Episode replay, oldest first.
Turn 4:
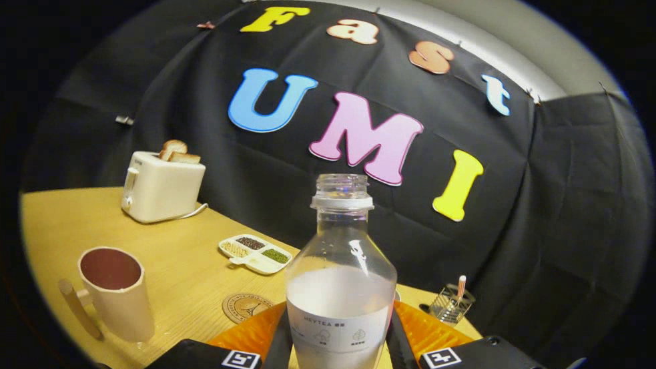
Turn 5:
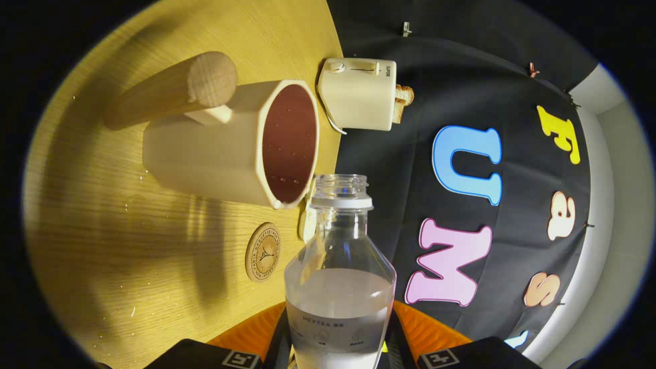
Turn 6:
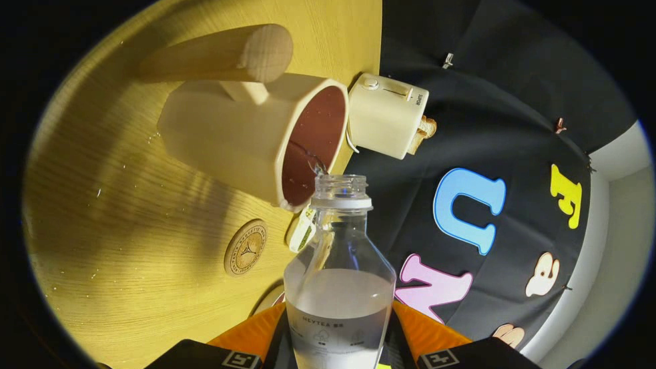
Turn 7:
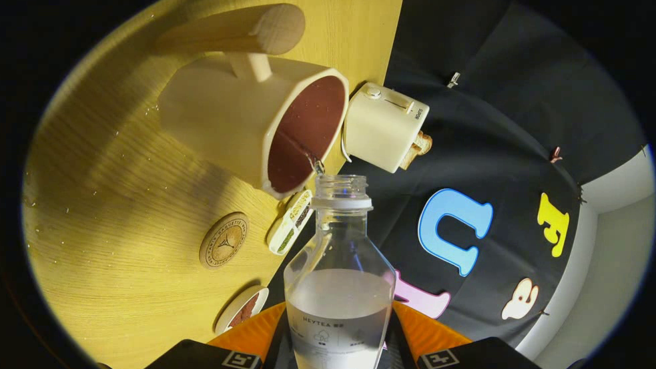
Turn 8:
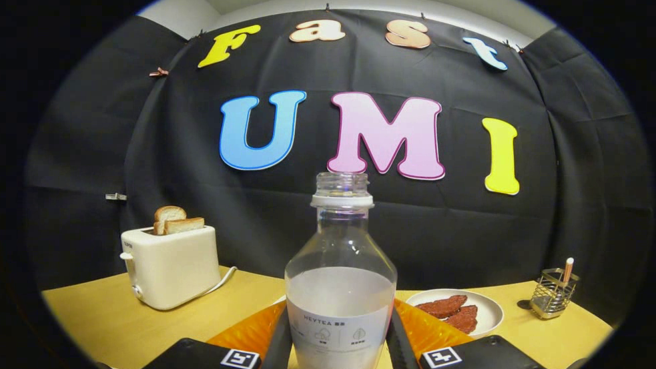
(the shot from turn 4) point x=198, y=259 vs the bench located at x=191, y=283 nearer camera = the bench located at x=191, y=283
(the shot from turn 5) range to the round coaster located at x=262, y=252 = 25.9 cm
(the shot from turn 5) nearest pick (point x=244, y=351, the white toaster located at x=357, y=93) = point x=244, y=351
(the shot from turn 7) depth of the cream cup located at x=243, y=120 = 8.6 cm
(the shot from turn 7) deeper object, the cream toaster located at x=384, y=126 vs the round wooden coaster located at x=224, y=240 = the cream toaster
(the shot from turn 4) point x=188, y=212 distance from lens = 54.2 cm
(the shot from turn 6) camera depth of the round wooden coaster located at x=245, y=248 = 24.9 cm
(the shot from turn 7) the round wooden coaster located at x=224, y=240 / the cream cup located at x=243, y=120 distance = 20.6 cm
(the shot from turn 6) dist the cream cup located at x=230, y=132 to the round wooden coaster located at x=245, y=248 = 20.2 cm
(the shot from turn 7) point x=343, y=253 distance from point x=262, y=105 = 8.3 cm
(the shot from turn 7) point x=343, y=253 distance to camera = 9.7 cm
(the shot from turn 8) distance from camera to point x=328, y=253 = 9.6 cm
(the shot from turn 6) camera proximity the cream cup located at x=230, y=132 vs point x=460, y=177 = the cream cup located at x=230, y=132
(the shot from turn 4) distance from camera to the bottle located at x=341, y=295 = 8.5 cm
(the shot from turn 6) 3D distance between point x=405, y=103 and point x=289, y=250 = 40.3 cm
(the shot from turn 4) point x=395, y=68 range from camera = 74.8 cm
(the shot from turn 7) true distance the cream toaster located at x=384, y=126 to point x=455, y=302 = 73.2 cm
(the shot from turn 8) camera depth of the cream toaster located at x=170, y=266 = 30.2 cm
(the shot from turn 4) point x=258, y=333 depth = 8.4 cm
